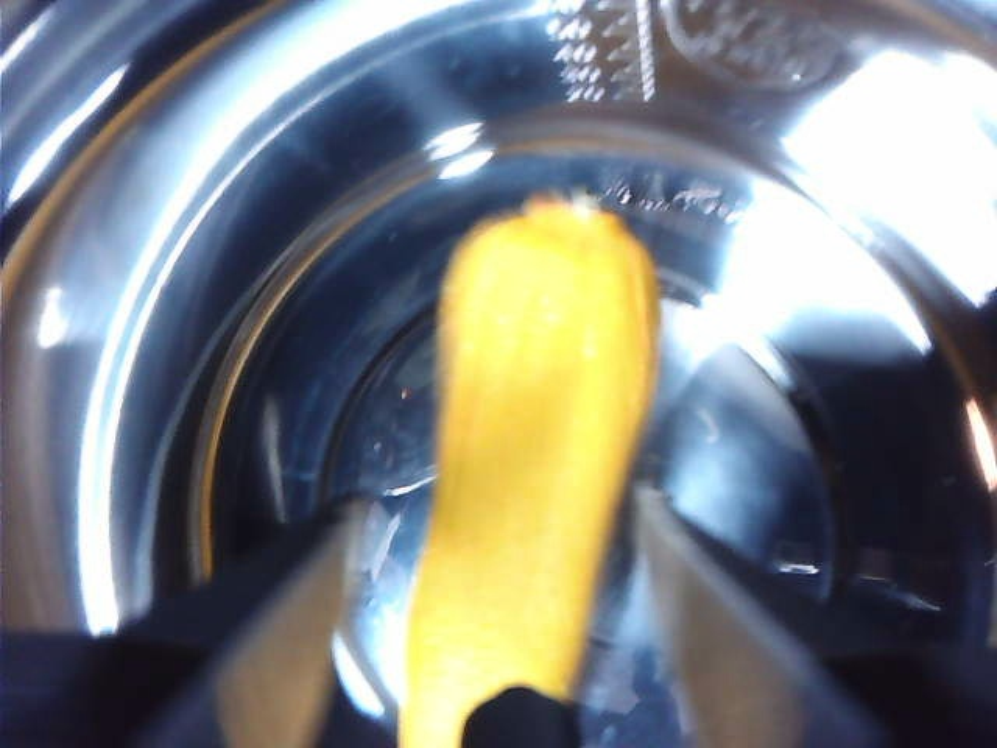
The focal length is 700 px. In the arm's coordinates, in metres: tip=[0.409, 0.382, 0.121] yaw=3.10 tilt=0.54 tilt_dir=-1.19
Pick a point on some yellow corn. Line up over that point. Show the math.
Yellow corn: at (538, 452)
Spot straight below the gripper: (517, 540)
Gap right in the image ≈ 0.003 m
Gap up in the image ≈ 0.015 m
Image right, in the arm's axes = (cos(yaw), sin(yaw)) = (cos(3.10), sin(3.10)) = (-0.999, 0.042)
Image up, in the arm's axes = (-sin(yaw), cos(yaw)) = (-0.042, -0.999)
Move = gap right · image right + gap up · image up = 0.003 · (-0.999, 0.042) + 0.015 · (-0.042, -0.999) = (-0.004, -0.015) m
Goal = tip + move = (0.409, 0.382) + (-0.004, -0.015) = (0.405, 0.367) m
Distance to move = √((-0.004)² + (-0.015)²) = 0.016 m
Lined up to begin with (within 0.02 m)? 0.016 < 0.02, so yes
